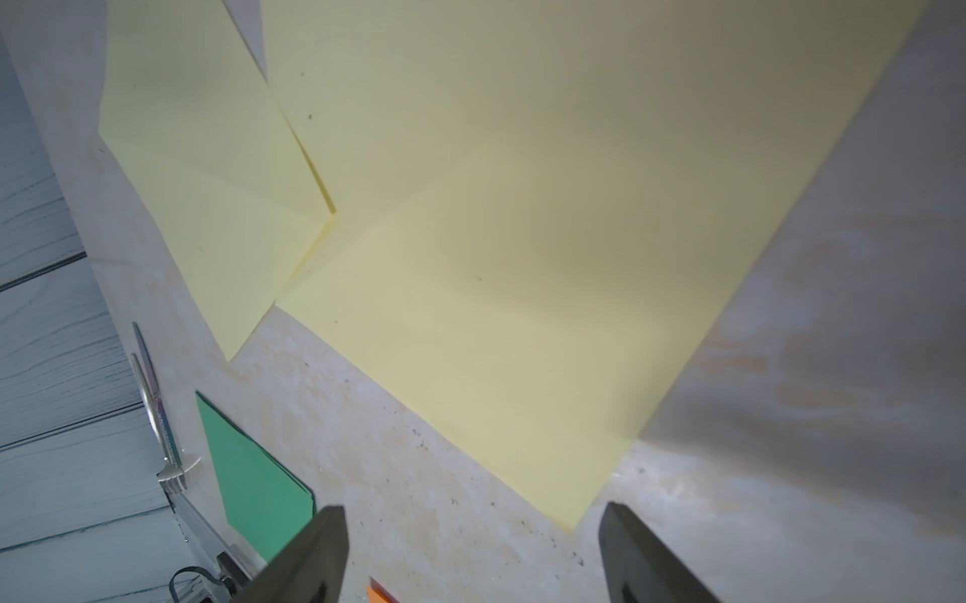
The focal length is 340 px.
Report the horizontal and vertical correction that brings the gripper in line with the sheet @ 196,132.
Correction is 16.5 centimeters to the left and 9.0 centimeters up.
Looking at the image, how far left or right of the fingertips is the green paper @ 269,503?
For the green paper: 20.4 centimeters to the left.
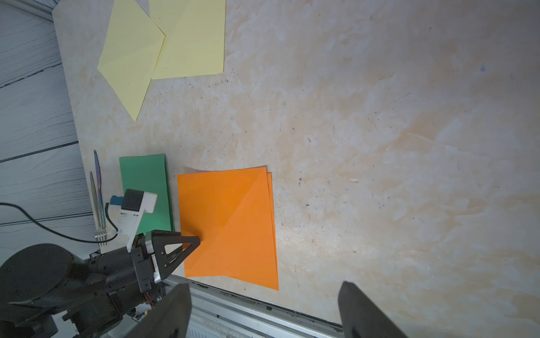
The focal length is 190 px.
Looking at the image, how far left or right of the fingertips is the orange paper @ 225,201?
For the orange paper: 7.7 centimeters to the left.
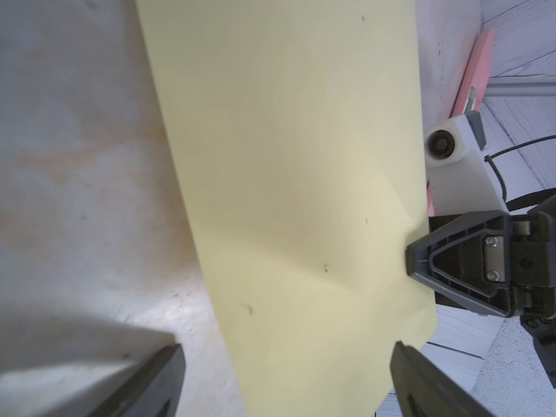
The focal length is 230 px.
Looking at the image, how far left or right of the fingertips is the yellow paper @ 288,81?
For the yellow paper: 0.3 centimeters to the right.
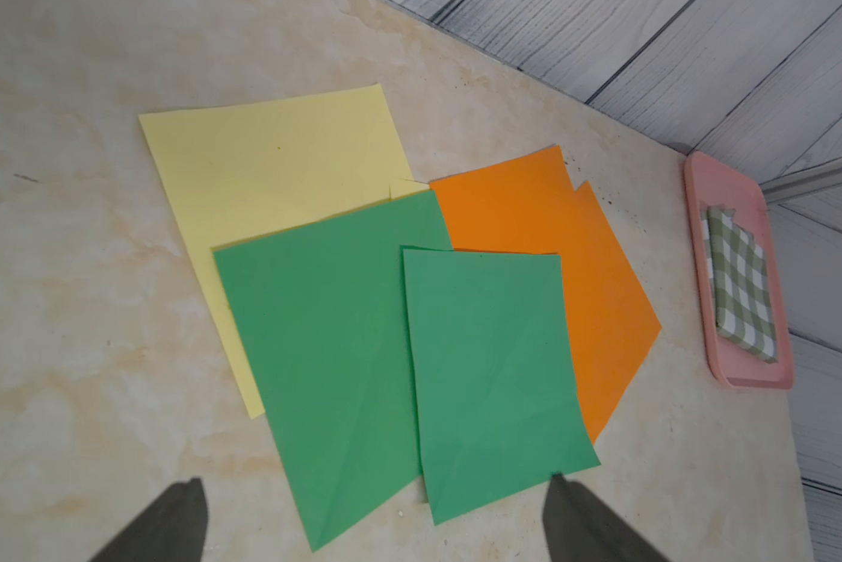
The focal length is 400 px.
Looking at the image, how far left or right of the fingertips is the pale yellow paper @ 260,166?
For the pale yellow paper @ 260,166: 7.2 centimeters to the left.
